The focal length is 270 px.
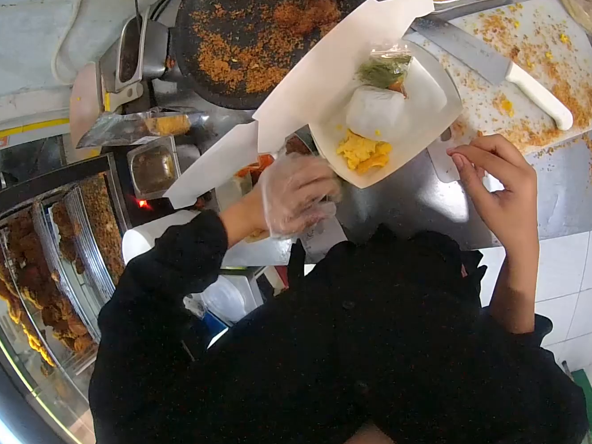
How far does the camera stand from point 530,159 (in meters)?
0.29

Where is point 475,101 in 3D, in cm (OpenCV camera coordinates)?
(25.4, -17.4, 30.2)

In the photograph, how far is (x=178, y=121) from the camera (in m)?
0.46

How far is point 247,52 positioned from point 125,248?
418 mm

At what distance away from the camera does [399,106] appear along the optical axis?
0.32 m

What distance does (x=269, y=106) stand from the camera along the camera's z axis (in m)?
0.26

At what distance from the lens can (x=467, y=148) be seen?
0.21 meters

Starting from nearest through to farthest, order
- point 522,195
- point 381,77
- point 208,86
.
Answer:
point 522,195
point 381,77
point 208,86

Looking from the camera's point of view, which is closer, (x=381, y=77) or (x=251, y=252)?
(x=381, y=77)

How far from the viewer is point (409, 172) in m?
0.39

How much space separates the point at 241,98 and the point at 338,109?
0.482ft

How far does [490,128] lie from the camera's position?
1.002 ft

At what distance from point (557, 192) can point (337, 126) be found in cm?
38.4

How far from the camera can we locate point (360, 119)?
342mm

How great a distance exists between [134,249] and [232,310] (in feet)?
0.97

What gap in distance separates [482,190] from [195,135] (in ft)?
1.88

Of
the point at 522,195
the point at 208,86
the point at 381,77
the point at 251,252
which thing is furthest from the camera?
the point at 251,252

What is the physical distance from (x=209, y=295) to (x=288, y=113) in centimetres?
52.1

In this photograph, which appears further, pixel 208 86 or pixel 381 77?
pixel 208 86

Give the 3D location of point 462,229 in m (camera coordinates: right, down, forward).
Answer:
(0.272, 0.014, 0.389)

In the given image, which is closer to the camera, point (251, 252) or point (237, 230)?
point (237, 230)

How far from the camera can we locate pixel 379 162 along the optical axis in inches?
14.98

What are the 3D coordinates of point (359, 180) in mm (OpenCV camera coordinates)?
(90, -59, 379)
